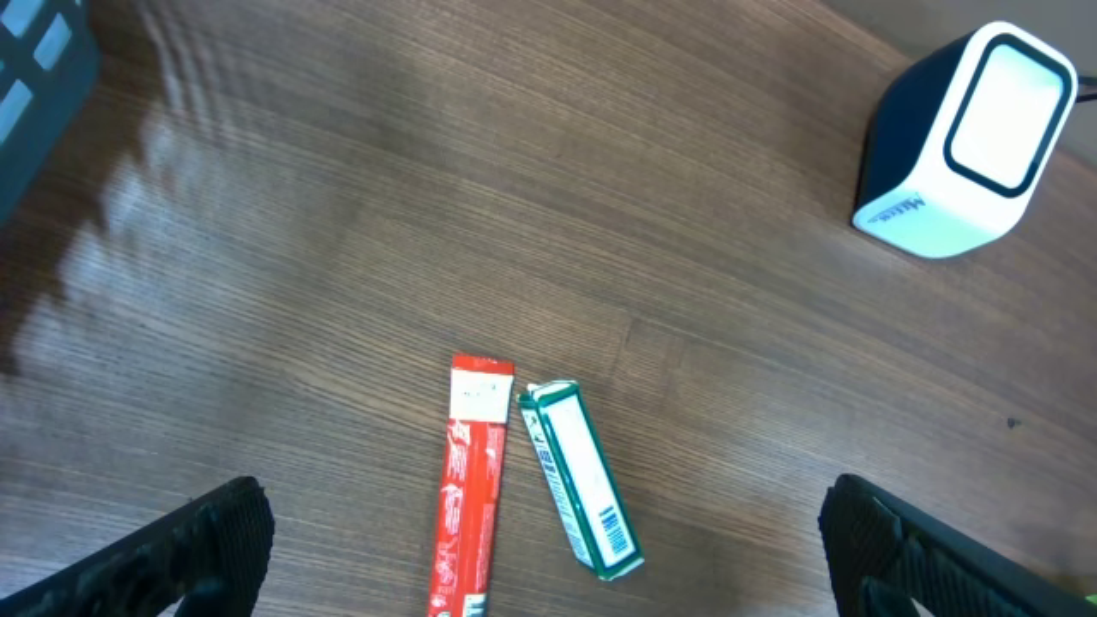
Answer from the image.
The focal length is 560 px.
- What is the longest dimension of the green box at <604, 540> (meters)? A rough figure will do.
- About 0.10 meters
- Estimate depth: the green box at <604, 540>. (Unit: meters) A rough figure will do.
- About 0.27 meters
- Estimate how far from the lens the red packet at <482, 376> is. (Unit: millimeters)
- About 289 millimeters
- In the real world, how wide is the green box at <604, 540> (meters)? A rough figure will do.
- About 0.03 meters
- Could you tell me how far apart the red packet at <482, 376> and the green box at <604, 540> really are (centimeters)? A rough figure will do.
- About 10 centimeters
